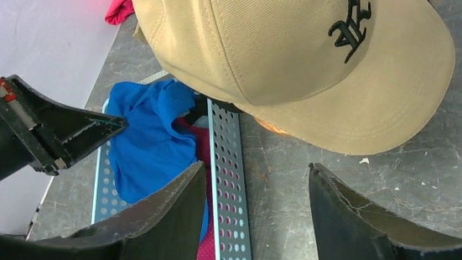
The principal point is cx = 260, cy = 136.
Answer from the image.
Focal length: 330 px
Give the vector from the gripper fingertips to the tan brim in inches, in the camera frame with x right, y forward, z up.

(3.6, 4.8, 1.4)

